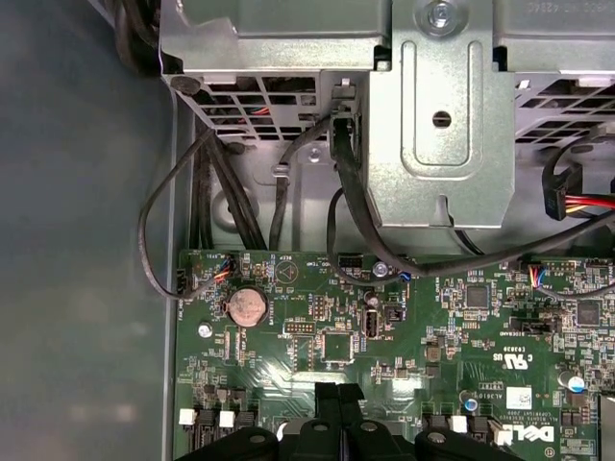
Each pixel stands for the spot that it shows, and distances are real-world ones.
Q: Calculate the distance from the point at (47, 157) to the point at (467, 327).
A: approx 20.0 centimeters
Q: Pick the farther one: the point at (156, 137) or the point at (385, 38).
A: The point at (156, 137) is further away.
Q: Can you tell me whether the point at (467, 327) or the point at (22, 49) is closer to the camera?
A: The point at (22, 49) is the nearer one.
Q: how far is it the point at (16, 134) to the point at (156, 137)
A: Straight line: 8.5 centimeters.
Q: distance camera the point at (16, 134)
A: Looks like 10.3 centimeters.
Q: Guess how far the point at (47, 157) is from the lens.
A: Around 11.5 centimeters.
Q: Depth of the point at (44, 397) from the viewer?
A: 11.5 centimeters from the camera.
